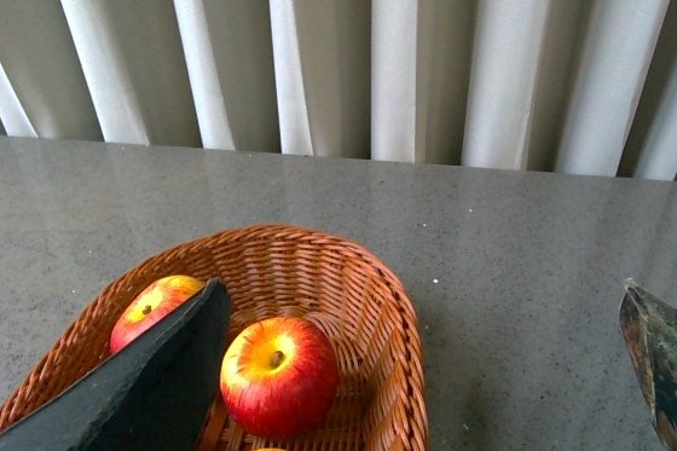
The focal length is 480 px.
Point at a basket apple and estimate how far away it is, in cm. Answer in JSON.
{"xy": [278, 382], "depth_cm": 27.4}
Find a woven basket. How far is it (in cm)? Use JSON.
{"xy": [289, 271], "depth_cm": 41.4}
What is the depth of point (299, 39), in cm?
58.4
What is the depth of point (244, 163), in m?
0.676
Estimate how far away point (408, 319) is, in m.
0.320
